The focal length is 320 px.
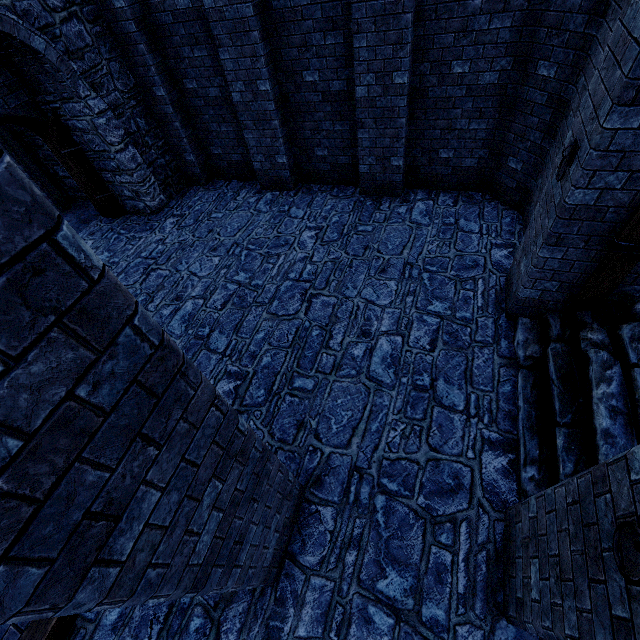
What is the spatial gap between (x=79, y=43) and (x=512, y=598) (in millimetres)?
10736

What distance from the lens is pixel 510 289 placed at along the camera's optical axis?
16.7 feet

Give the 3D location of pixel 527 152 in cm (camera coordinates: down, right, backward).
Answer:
(-308, 381, -588)

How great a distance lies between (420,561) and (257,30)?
8.56 meters

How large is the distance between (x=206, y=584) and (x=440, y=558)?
8.42ft

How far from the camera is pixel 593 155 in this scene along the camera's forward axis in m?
3.04

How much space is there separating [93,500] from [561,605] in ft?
9.61

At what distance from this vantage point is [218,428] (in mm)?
1851

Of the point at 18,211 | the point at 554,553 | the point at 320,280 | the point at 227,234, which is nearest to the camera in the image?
the point at 18,211

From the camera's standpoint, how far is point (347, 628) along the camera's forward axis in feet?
10.4

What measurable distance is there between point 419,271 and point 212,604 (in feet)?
18.3

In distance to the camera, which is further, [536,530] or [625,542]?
[536,530]

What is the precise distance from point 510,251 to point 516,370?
2556mm

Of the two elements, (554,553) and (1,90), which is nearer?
(554,553)

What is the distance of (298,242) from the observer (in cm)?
701

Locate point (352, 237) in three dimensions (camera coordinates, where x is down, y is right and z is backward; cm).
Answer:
(-177, 70, -685)

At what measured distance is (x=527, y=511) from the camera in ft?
9.69

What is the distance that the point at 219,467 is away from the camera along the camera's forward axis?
6.35ft

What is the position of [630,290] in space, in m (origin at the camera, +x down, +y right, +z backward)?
(-0.38, 3.98, -4.10)

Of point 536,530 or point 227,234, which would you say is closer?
point 536,530

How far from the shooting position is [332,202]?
25.5 feet

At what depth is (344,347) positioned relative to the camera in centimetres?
518

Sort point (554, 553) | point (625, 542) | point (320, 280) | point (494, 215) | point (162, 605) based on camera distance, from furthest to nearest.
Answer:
1. point (494, 215)
2. point (320, 280)
3. point (162, 605)
4. point (554, 553)
5. point (625, 542)
